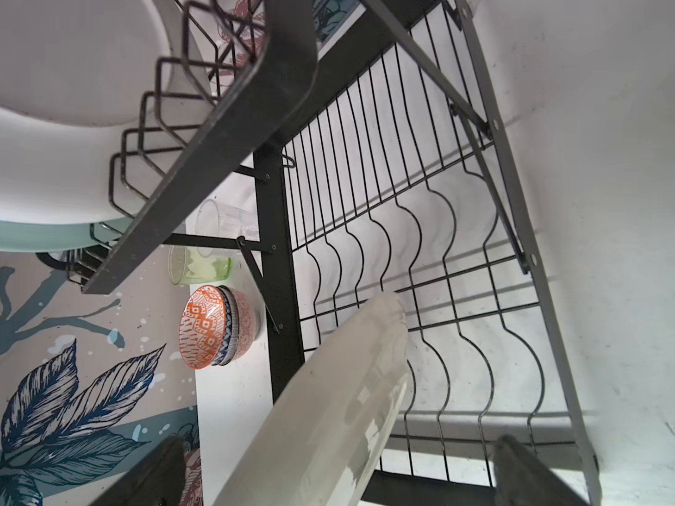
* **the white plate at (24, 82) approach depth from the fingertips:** 0.120 meters
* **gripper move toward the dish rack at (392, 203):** right: 0.059 meters, up: 0.001 meters, forward: 0.261 meters
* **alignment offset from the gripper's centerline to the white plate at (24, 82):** left: 0.156 meters, up: 0.097 meters
